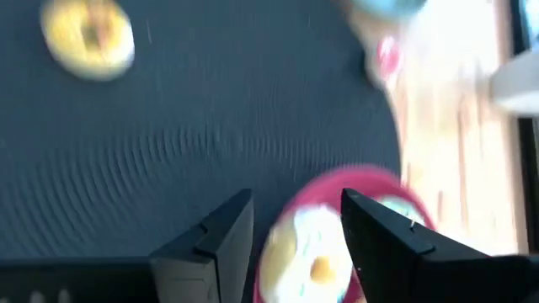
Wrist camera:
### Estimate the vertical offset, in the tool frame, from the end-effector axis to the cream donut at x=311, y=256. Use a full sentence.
The up/down move of the end effector in its own frame that lines it up with the cream donut at x=311, y=256 is 6.6cm down.

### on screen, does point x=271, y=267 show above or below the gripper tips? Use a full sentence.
Point x=271, y=267 appears below the gripper tips in the shot.

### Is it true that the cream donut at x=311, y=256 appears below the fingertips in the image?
Yes.

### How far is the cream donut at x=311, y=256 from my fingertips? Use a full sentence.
The straight-line distance between the gripper tips and the cream donut at x=311, y=256 is 7.9cm.

